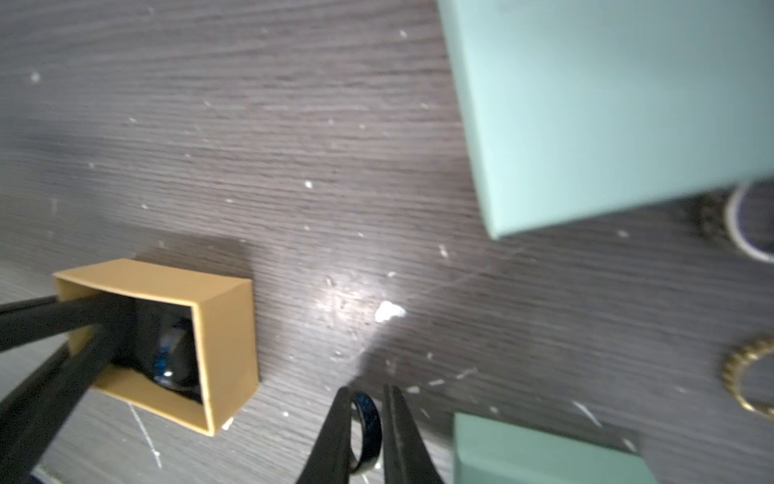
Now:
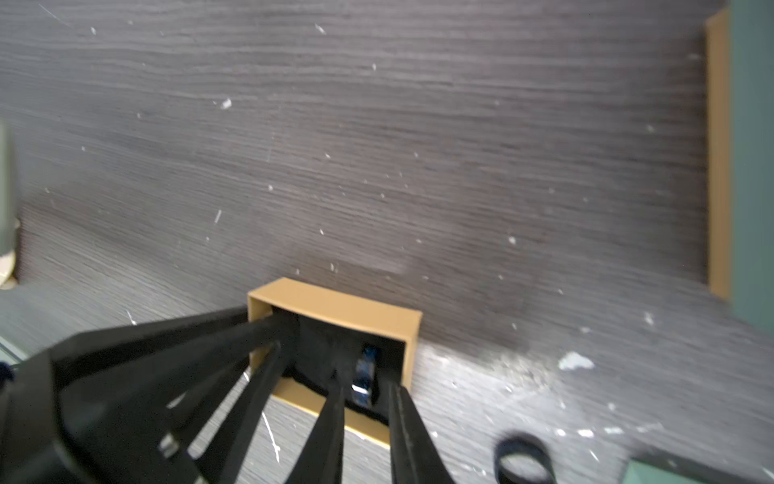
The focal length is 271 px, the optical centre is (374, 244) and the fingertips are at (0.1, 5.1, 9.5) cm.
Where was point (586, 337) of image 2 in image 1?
[393, 282]
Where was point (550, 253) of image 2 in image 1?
[343, 193]
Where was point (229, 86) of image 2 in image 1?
[34, 56]
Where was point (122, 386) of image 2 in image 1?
out of view
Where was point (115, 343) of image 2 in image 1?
out of view
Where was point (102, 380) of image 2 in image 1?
out of view
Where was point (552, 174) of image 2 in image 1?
[328, 102]
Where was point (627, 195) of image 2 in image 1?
[397, 114]
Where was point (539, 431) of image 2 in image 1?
[373, 395]
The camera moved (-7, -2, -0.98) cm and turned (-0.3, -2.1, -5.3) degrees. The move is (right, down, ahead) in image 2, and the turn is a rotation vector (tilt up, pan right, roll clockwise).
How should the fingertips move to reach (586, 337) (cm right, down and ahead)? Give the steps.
In image 1: (393, 282)
Lens distortion: small
With the camera's turn undone = (393, 282) rotated by (0.3, 2.1, 5.3) degrees = (399, 283)
Parallax in x = 399 - 586 = -187 px
Pixels from centre = 399 - 374 = 25 px
Depth = (focal length * move right - pixels from centre * move ahead) / parallax = (271 * (-7) - 25 * (-0.98)) / (-187) = (-1897 - (-24.5)) / (-187) = -1872.5 / (-187) = 10.0 cm
Right of the camera ≈ 7.8 cm
Down from the camera ≈ 3.3 cm
Offset = (right, down, depth) - fingertips = (7.8, 3.3, 10.0) - (0.1, 5.1, 9.5) = (7.7, -1.8, 0.5) cm
Between the fingers? no
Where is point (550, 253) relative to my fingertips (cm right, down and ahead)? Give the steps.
In image 1: (343, 193)
Lens distortion: small
With the camera's turn undone = (343, 193) rotated by (0.3, 2.1, 5.3) degrees = (358, 190)
Parallax in x = 358 - 550 = -192 px
Pixels from centre = 358 - 374 = -16 px
Depth = (focal length * move right - pixels from centre * move ahead) / parallax = (271 * (-7) - (-16) * (-0.98)) / (-192) = (-1897 - 15.68) / (-192) = -1912.68 / (-192) = 10.0 cm
Right of the camera = (x - centre x) * depth / focal length = (550 - 374) * 10.0 / 271 = 6.5 cm
Down from the camera = (y - centre y) * depth / focal length = (253 - 244) * 10.0 / 271 = 0.3 cm
Offset = (right, down, depth) - fingertips = (6.5, 0.3, 10.0) - (0.1, 5.1, 9.5) = (6.4, -4.8, 0.5) cm
Between the fingers? no
